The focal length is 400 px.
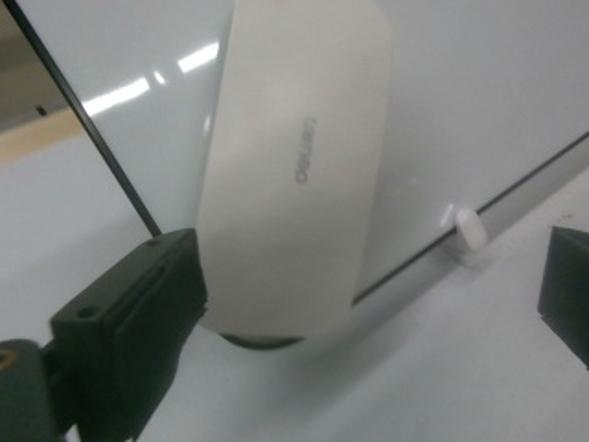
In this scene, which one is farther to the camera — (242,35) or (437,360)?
(437,360)

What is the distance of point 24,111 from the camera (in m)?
1.194

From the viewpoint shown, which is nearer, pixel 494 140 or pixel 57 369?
pixel 57 369

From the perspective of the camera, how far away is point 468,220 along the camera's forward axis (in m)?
0.190

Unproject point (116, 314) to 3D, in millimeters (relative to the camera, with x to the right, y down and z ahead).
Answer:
(-28, 15, 65)

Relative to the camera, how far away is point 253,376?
0.193 meters

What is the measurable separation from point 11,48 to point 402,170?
4.255 feet

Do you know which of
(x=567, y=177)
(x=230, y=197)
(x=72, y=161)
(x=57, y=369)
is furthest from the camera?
(x=72, y=161)

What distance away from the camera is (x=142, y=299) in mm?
72

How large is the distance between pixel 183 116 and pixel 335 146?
58 millimetres

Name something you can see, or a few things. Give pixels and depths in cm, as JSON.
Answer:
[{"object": "eraser", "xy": [297, 166], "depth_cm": 13.7}]

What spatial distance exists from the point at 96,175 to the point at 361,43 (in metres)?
0.237

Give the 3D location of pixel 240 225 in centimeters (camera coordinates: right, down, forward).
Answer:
(-1.8, 0.2, 13.5)

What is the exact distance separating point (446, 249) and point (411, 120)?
0.078m

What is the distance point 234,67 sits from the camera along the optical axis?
13.6 centimetres

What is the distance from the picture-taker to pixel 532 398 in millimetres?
165

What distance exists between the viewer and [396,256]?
185 mm

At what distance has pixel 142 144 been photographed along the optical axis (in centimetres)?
14.9
